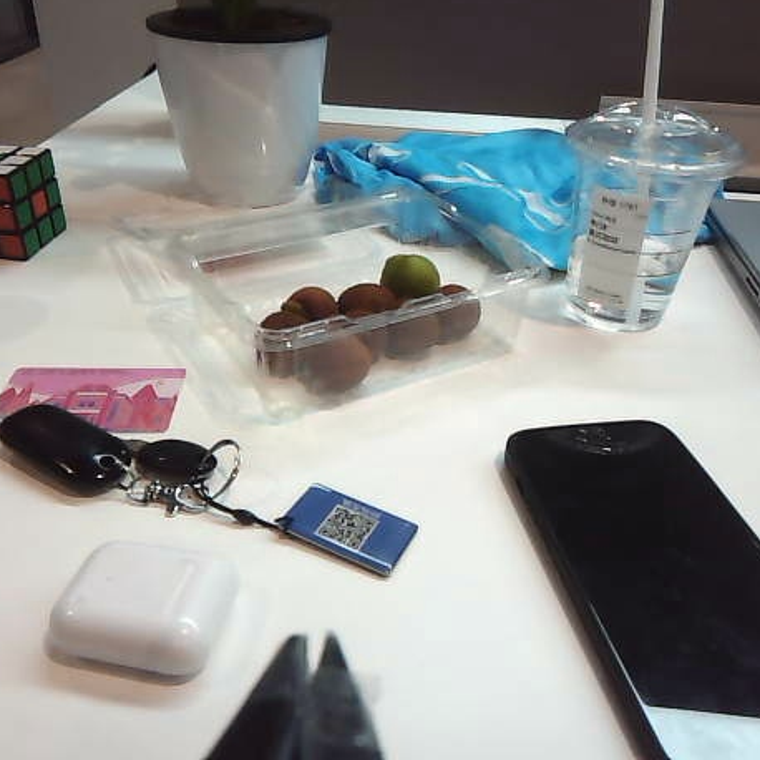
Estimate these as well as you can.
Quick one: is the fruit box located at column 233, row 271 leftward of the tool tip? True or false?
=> True
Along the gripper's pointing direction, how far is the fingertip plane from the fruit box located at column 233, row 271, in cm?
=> The fruit box located at column 233, row 271 is 39.1cm ahead.
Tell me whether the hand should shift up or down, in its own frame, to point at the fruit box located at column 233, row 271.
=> It's down.
